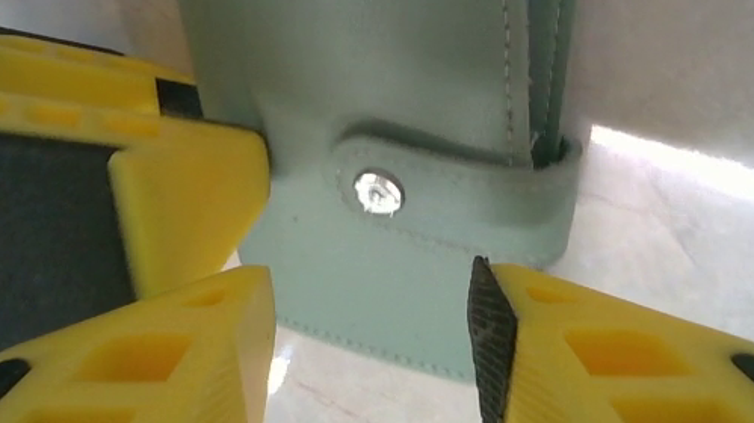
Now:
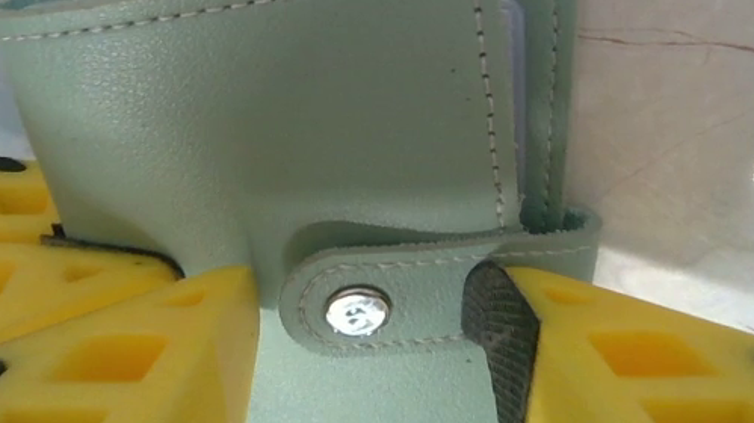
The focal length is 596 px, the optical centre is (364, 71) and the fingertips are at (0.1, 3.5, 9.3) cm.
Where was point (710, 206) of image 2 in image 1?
[747, 107]
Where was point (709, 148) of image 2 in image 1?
[750, 52]
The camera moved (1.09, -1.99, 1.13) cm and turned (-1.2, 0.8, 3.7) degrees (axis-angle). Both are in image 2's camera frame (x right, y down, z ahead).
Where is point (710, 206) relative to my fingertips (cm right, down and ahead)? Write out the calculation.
Same point in image 1: (747, 107)
Lens distortion: small
With the camera's turn undone = (747, 107) rotated by (1.2, -0.8, -3.7) degrees = (736, 70)
Parallax in y = 70 - 206 = -136 px
Pixels from centre = 70 - 71 = -1 px
Depth = (focal length · move down - pixels from centre · move ahead) / parallax = (596 · (-1.99) - (-1) · 1.13) / (-136) = (-1186.04 - (-1.13)) / (-136) = -1184.91 / (-136) = 8.7 cm
Right of the camera = (x - centre x) · depth / focal length = (710 - 364) · 8.7 / 596 = 5.1 cm
Down from the camera = (y - centre y) · depth / focal length = (206 - 71) · 8.7 / 596 = 2.0 cm
From the fingertips = (right, down, depth) - fingertips = (5.1, 2.0, 8.7) - (0.1, 3.5, 9.3) = (5.0, -1.5, -0.6) cm
Between the fingers? no
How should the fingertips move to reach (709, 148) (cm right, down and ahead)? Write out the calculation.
Same point in image 1: (750, 52)
Lens distortion: small
With the camera's turn undone = (750, 52) rotated by (1.2, -0.8, -3.7) degrees = (736, 15)
Parallax in y = 15 - 148 = -133 px
Pixels from centre = 15 - 71 = -56 px
Depth = (focal length · move down - pixels from centre · move ahead) / parallax = (596 · (-1.99) - (-56) · 1.13) / (-133) = (-1186.04 - (-63.28)) / (-133) = -1122.76 / (-133) = 8.4 cm
Right of the camera = (x - centre x) · depth / focal length = (709 - 364) · 8.4 / 596 = 4.9 cm
Down from the camera = (y - centre y) · depth / focal length = (148 - 71) · 8.4 / 596 = 1.1 cm
From the fingertips = (right, down, depth) - fingertips = (4.9, 1.1, 8.4) - (0.1, 3.5, 9.3) = (4.8, -2.4, -0.9) cm
Between the fingers? no
